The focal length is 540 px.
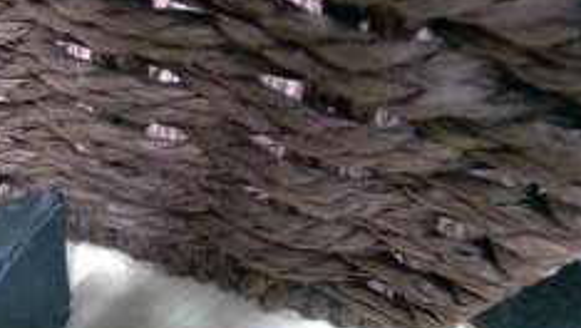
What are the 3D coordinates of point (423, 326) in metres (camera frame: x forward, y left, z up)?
(0.080, -0.019, -0.024)

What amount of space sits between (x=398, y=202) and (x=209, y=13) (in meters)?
0.029

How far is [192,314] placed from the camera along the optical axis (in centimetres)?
9.5

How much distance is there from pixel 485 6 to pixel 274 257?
4.8cm

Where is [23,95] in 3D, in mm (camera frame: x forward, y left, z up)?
(65, 34, 9)

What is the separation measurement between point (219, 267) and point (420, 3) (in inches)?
2.33

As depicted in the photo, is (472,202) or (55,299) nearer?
(472,202)

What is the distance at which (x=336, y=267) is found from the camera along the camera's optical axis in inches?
3.01

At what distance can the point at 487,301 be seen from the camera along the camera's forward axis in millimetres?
69

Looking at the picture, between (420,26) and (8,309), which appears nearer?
(420,26)

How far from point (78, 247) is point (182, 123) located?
46 millimetres

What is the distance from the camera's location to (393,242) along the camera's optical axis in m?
0.066

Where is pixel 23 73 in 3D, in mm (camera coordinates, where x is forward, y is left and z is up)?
(62, 33, 11)

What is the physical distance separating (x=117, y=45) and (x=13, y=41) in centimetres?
1.6

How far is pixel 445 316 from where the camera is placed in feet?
0.252

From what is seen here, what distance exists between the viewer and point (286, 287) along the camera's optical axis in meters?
0.086

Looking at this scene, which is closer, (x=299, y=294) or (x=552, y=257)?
(x=552, y=257)

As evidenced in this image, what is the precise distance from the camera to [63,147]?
7.2cm

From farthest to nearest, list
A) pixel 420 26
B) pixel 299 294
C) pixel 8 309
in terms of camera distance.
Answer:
pixel 299 294
pixel 8 309
pixel 420 26

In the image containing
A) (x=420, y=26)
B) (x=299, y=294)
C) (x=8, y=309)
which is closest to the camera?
(x=420, y=26)

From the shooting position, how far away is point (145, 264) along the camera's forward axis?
93 millimetres

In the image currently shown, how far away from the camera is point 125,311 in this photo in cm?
9.0
